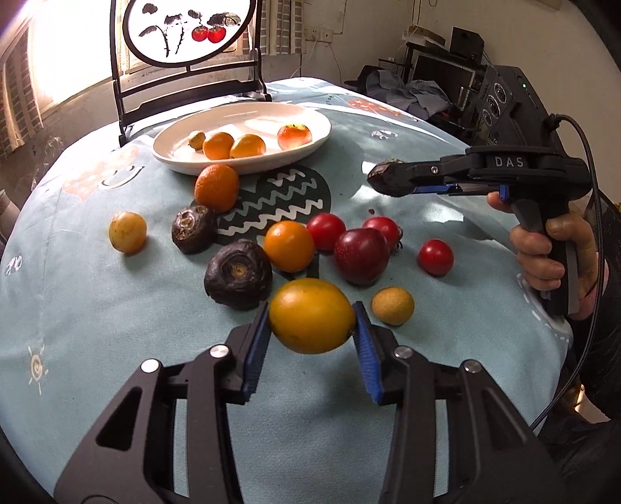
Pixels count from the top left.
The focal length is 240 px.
1. Treating the image as a 2D array with row 0 at the bottom, is the red-orange persimmon in a higher-numbered row than the dark red plum? Format: JSON
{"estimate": "yes"}
2. Suppose a leash fixed at the camera lets a toy go as far as the dark red plum at most. Could the toy get to the red-orange persimmon? Format: JSON
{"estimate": "no"}
